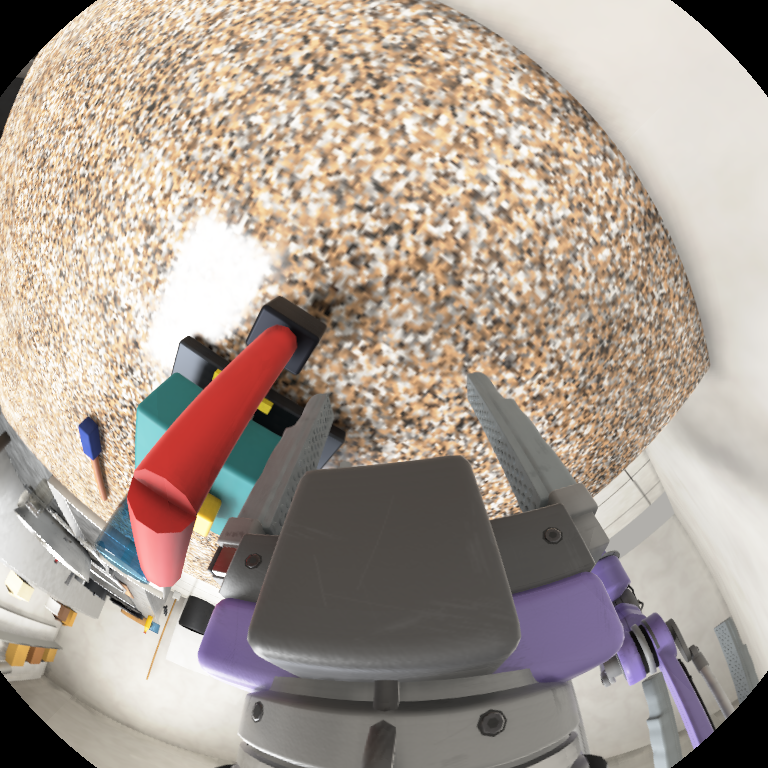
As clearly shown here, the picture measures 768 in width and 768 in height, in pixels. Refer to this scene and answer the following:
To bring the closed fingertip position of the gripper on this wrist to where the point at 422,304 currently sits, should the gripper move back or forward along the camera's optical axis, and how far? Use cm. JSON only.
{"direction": "forward", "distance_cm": 3.6}

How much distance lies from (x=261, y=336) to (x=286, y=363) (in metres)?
0.020

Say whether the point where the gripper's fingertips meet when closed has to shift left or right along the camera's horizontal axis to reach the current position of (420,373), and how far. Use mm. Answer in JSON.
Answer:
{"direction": "right", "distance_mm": 21}

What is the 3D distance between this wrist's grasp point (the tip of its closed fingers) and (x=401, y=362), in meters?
0.063

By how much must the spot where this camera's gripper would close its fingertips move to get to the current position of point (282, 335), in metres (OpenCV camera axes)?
(-0.062, -0.033, -0.023)

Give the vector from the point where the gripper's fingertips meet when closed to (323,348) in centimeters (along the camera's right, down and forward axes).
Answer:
(-5.6, -3.5, 5.2)

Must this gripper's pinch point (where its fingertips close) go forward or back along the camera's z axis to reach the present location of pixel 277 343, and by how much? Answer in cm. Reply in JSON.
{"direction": "back", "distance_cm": 3.2}

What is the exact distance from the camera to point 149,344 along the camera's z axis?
214mm

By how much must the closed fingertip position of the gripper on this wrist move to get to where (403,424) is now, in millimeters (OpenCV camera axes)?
(9, 29, 87)

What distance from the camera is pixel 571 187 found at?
153 millimetres

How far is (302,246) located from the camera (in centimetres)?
18.2

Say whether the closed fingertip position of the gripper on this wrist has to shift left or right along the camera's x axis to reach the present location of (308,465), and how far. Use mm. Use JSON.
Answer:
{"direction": "left", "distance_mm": 41}

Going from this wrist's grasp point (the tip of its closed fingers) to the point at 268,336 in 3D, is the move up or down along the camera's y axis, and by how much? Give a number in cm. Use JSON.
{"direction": "up", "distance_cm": 3.1}

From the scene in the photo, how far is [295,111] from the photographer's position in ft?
0.430

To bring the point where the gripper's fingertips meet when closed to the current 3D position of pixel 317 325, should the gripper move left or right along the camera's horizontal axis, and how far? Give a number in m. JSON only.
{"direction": "left", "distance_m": 0.049}

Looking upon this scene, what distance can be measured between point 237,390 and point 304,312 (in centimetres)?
9.3

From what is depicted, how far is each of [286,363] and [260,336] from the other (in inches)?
0.81

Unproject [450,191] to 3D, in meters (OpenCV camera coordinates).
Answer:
(0.045, -0.132, 0.164)

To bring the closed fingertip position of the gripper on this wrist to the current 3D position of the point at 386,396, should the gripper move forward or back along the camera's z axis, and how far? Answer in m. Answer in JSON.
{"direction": "forward", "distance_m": 0.073}

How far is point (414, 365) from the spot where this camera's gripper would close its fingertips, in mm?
65
